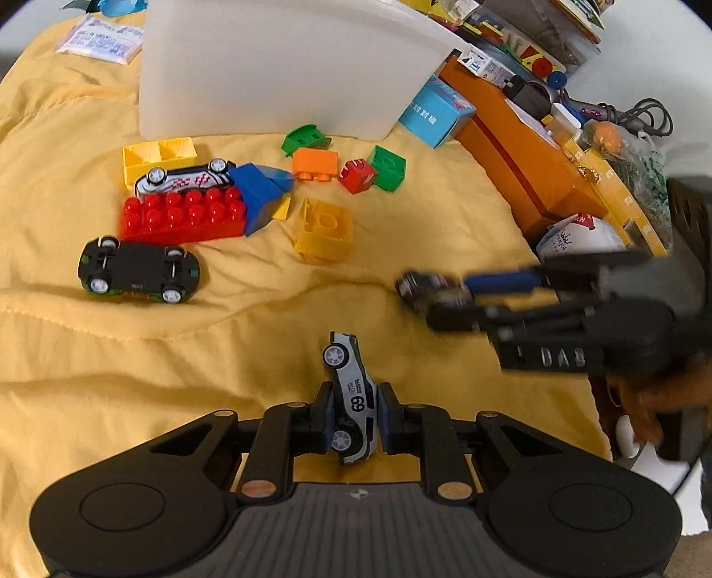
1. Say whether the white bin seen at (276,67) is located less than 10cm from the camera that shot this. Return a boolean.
false
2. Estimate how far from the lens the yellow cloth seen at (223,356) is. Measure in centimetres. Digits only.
15
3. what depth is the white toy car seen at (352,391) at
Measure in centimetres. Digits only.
14
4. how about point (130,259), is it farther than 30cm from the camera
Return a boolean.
false
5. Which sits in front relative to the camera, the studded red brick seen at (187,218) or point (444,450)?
point (444,450)
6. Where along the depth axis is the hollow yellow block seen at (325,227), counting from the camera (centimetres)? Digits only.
19
